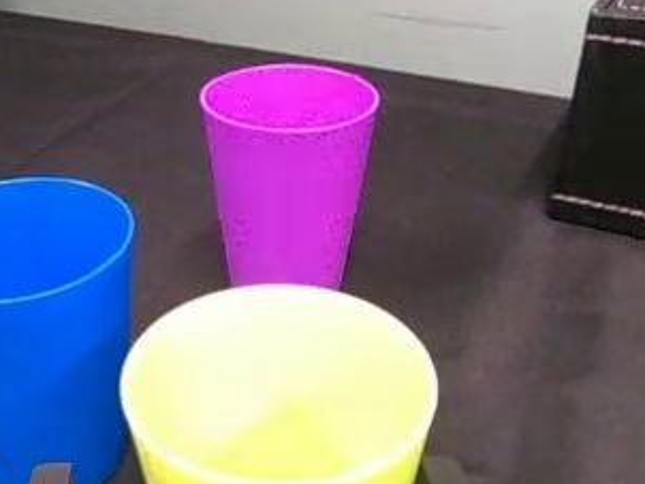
Prompt: Which one's nearer, the purple cup located at (289, 173) or the point at (45, 188)?
Response: I'd say the point at (45, 188).

Prompt: Could you estimate how far the point at (156, 352) is from the camera?
Response: 17.4 cm, roughly.

Prompt: For the point at (342, 261) and the blue cup located at (18, 320), which is farther from the camera?
Response: The point at (342, 261) is further.

Prompt: Looking at this photo, what's the depth of the point at (52, 171)?
Response: About 42.3 cm.

Prompt: Check which of the point at (411, 355) and the point at (460, 265) is farther from the camera.
Response: That would be the point at (460, 265).

Prompt: Judge whether the point at (135, 105) lies more than 27 cm away from the camera.
Response: yes

Prompt: Measure how far the point at (45, 188) and the blue cup located at (18, 320) are from each other.
Response: 6.2 cm

Prompt: Q: distance between the point at (52, 171) and the purple cup located at (289, 173)?
Response: About 18.9 cm, straight-line.

